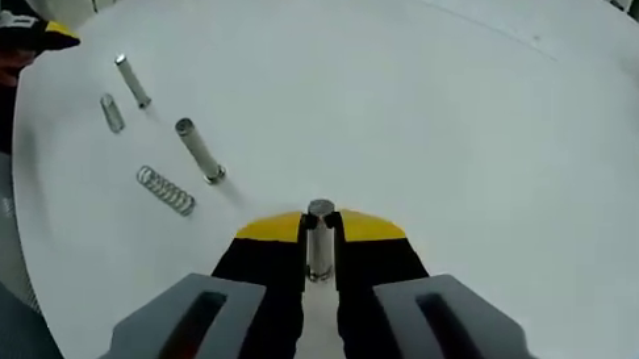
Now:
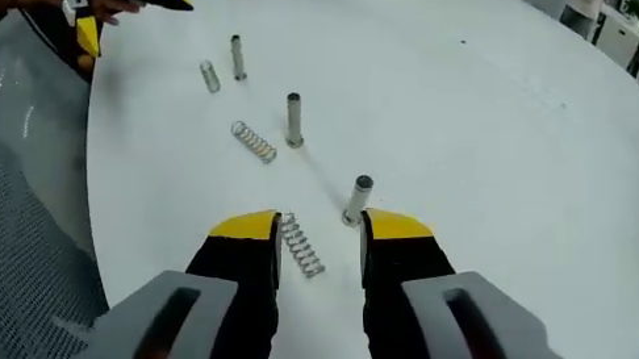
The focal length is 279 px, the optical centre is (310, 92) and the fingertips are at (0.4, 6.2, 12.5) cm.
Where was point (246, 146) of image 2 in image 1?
[158, 197]
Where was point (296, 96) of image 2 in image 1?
[189, 123]
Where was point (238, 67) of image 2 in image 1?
[138, 93]
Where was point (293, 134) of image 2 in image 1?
[208, 169]
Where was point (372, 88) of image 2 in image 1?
[302, 73]
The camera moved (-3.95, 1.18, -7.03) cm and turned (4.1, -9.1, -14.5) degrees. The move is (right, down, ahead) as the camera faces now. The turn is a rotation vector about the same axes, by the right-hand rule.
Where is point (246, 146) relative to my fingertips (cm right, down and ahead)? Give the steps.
Match in image 1: (158, 197)
Lens distortion: too large to triangulate
Estimated depth ≈ 25.6 cm
Right of the camera ≈ -6.1 cm
Down from the camera ≈ 5.2 cm
Offset = (right, down, depth) - fingertips = (-6.1, 5.2, 25.6) - (0.4, 6.2, 12.5) = (-6.5, -1.0, 13.1) cm
Is that point where the fingertips would close? no
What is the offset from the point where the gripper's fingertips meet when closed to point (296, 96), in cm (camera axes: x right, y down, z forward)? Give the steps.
Match in image 1: (189, 123)
Lens distortion: too large to triangulate
Estimated depth ≈ 23.0 cm
Right of the camera = (x - centre x) * depth / focal length = (296 - 310) * 23.0 / 279 = -1.2 cm
Down from the camera = (y - centre y) * depth / focal length = (96 - 92) * 23.0 / 279 = 0.3 cm
Offset = (right, down, depth) - fingertips = (-1.2, 0.3, 23.0) - (0.4, 6.2, 12.5) = (-1.6, -5.9, 10.5) cm
Is that point where the fingertips would close? no
